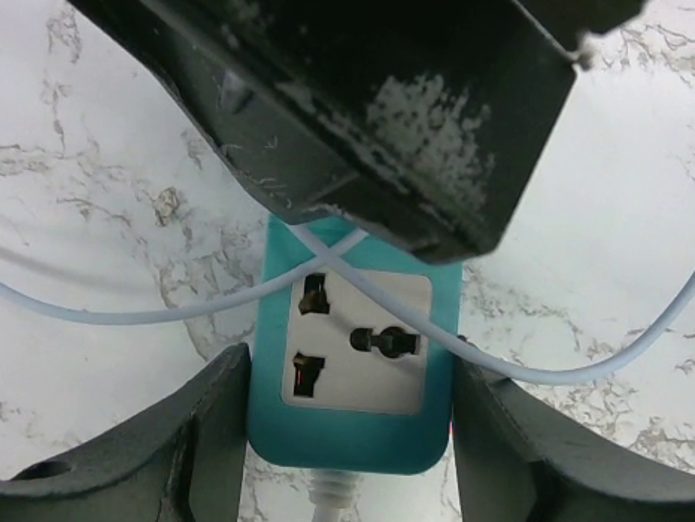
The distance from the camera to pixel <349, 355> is 13.7 centimeters.
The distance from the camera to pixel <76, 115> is 19.9 centimeters.
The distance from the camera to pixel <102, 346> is 18.1 centimeters.
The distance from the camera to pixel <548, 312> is 20.1 centimeters.
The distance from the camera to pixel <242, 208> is 19.8 centimeters.
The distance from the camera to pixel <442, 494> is 18.1 centimeters.
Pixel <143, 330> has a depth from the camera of 18.4 centimeters.
